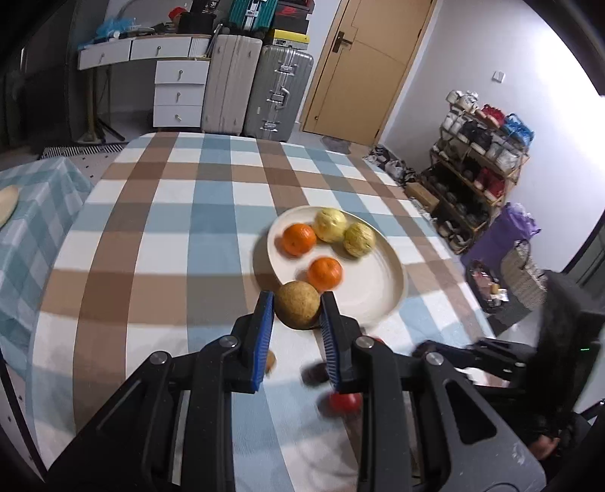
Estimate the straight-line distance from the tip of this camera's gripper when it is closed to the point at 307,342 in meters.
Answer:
0.123

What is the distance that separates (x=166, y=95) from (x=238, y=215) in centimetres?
141.8

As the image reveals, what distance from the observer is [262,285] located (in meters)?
0.264

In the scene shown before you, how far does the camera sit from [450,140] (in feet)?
4.647

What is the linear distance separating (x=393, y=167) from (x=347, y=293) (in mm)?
1939

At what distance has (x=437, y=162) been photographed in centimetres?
160.6

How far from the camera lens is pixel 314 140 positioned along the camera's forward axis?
2051 millimetres

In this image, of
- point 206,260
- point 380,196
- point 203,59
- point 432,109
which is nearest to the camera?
point 206,260

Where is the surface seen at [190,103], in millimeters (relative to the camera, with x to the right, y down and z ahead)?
(-696, -885, 1240)

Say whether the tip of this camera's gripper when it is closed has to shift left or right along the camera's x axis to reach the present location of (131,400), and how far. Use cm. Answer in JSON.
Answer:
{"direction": "left", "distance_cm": 5.2}

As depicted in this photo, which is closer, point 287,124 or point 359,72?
point 287,124

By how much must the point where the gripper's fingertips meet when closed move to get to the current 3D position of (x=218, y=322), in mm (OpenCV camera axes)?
(-78, 51, 84)

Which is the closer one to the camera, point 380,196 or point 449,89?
point 380,196

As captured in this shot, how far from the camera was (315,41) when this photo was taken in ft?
4.807

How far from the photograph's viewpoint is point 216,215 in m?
0.322

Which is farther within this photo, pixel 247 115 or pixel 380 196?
pixel 247 115

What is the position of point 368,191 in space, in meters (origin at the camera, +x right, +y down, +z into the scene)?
(0.170, -0.108, 0.517)

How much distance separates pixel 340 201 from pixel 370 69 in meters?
2.147

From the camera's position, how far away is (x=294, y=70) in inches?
48.15

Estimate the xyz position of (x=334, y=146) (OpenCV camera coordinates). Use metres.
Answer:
(0.373, -0.875, 2.096)

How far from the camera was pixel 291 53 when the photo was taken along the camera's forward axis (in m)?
1.138

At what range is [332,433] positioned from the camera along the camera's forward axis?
159 millimetres

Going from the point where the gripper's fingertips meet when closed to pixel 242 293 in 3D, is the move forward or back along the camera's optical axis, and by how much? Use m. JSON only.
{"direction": "forward", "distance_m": 0.117}

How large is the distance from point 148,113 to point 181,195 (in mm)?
1891

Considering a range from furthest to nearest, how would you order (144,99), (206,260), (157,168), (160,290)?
(144,99), (157,168), (206,260), (160,290)

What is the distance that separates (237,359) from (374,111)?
2652mm

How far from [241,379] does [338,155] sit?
64.5 centimetres
